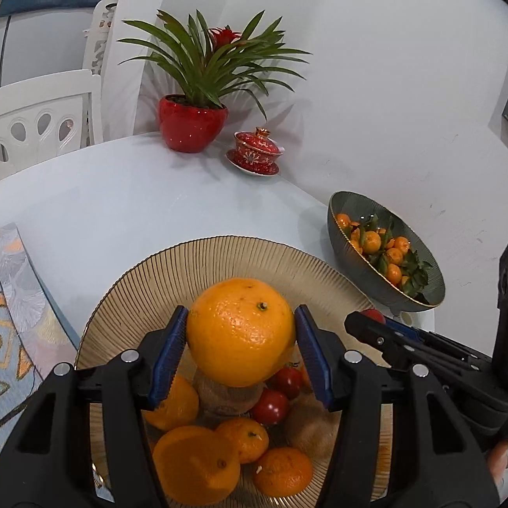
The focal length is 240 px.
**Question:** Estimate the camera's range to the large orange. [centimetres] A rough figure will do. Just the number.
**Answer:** 9

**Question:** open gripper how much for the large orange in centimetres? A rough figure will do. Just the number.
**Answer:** 5

